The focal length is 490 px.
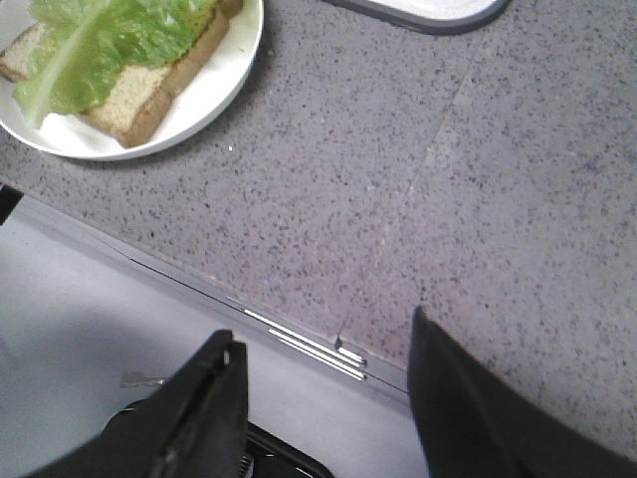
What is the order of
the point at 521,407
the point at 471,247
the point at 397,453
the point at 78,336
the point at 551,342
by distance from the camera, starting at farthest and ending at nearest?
1. the point at 78,336
2. the point at 397,453
3. the point at 471,247
4. the point at 551,342
5. the point at 521,407

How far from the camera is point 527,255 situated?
0.256m

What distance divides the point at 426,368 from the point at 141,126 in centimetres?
24.4

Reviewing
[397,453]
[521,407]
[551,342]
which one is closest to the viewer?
[521,407]

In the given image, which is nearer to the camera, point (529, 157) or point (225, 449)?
point (225, 449)

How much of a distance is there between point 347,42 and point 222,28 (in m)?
0.081

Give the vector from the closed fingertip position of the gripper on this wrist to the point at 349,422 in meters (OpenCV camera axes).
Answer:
(0.071, 0.388, 0.944)

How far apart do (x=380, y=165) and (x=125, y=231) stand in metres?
0.151

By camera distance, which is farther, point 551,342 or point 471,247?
point 471,247

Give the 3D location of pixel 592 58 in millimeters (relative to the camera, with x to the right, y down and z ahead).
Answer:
(165, -100, 294)

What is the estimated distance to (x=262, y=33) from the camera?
324mm

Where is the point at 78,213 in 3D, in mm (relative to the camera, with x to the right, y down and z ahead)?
(-139, -8, 289)

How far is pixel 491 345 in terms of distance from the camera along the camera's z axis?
0.242 metres

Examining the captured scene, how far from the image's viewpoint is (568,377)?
0.765 ft

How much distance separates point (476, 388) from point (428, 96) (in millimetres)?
241

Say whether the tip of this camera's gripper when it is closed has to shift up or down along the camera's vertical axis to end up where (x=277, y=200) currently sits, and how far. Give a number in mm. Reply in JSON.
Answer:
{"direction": "up", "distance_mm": 47}

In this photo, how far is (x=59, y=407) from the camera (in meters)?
1.120

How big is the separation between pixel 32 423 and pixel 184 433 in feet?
4.191

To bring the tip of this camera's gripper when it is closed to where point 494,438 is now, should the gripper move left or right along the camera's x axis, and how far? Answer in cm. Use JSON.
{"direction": "right", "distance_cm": 2.2}

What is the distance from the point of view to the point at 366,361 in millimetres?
260

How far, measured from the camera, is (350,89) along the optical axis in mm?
302

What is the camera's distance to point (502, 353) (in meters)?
0.240

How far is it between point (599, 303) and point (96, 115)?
29.0cm

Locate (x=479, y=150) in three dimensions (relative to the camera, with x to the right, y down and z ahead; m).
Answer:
(0.093, -0.043, 0.279)

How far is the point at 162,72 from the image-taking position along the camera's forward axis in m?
0.293

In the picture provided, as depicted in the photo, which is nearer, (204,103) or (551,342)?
(551,342)

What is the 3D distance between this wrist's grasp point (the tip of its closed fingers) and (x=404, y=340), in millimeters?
139
